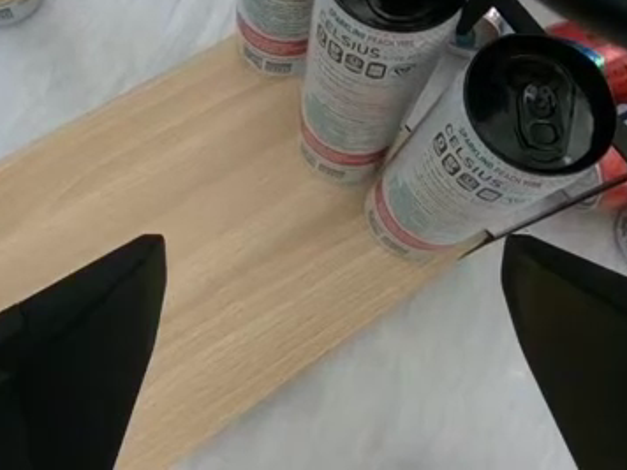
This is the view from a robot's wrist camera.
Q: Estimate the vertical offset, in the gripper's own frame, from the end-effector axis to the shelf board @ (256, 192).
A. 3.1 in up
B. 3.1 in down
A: B.
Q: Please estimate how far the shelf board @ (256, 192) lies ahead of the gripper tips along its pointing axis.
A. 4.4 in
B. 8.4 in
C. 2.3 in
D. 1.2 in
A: B.
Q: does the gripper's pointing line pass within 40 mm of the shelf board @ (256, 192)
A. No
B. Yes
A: A.
